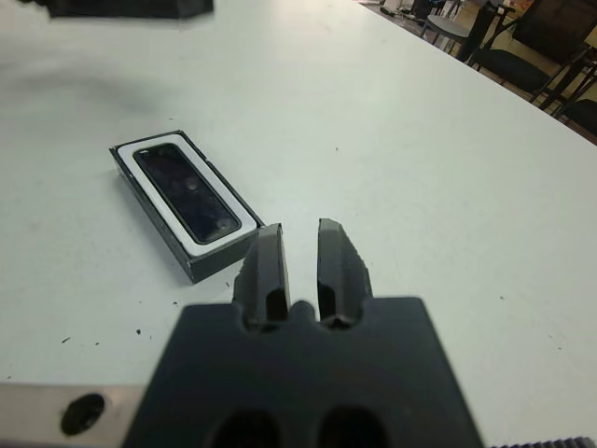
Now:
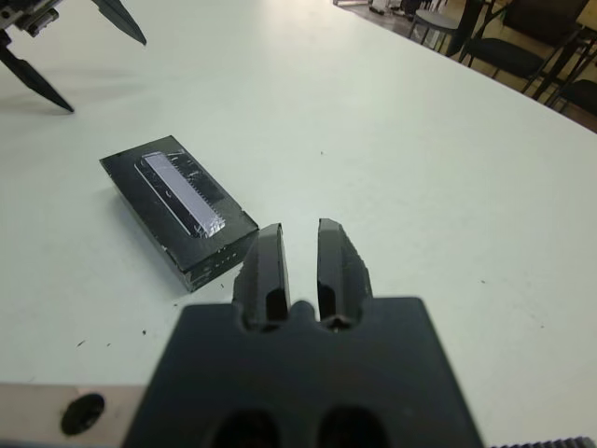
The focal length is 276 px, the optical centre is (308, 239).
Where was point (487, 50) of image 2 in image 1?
[494, 61]
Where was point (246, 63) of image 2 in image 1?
[259, 53]
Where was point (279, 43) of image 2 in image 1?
[293, 35]
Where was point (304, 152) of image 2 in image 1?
[314, 149]
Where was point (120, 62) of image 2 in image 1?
[129, 40]
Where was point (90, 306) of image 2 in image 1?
[87, 293]
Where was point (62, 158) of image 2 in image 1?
[64, 135]
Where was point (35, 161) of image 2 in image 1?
[36, 136]
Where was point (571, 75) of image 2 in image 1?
[575, 93]
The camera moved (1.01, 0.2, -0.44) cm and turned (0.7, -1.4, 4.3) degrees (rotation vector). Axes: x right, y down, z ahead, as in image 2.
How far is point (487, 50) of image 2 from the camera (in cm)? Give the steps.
Same point in image 1: (494, 61)
Lens distortion: small
Corrected for the turn = (494, 61) rotated by (-0.7, 1.4, -4.3) degrees = (488, 49)
Parallax in x = 488 - 487 = 1 px, too small to triangulate
Estimated depth ~ 202.9 cm
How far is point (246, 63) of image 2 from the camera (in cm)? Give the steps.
Same point in image 1: (259, 53)
Lens distortion: small
Corrected for the turn = (259, 53) rotated by (-0.7, 1.4, -4.3) degrees = (253, 63)
Parallax in x = 253 - 246 = 7 px, too small to triangulate
Estimated depth ~ 40.2 cm
